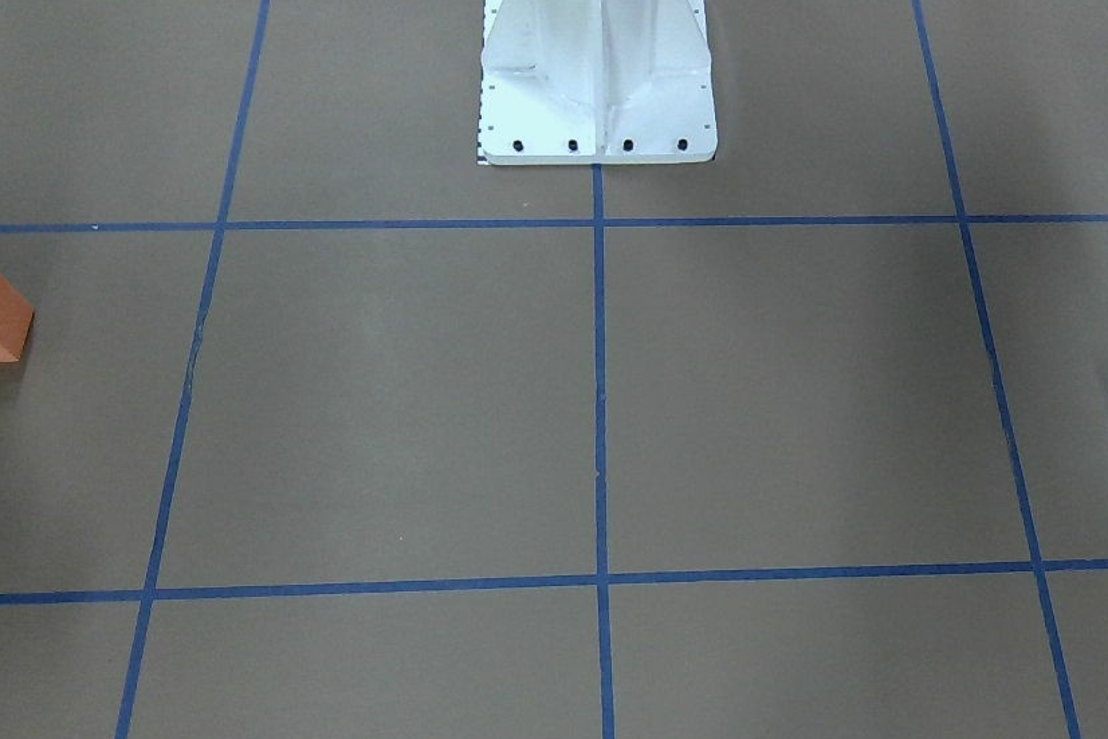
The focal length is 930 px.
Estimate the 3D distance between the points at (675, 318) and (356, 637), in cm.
43.7
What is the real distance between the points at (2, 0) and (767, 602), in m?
1.121
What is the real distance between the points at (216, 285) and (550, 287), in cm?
33.7
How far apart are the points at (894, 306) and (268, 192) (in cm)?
67.7
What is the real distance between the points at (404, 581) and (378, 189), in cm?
45.1
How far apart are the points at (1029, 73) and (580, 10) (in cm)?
55.9
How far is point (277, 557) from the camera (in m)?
0.826
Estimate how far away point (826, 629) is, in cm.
82.0
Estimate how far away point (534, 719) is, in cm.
78.1
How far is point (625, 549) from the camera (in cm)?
84.4
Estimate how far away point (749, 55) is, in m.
1.113
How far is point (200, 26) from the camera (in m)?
1.080
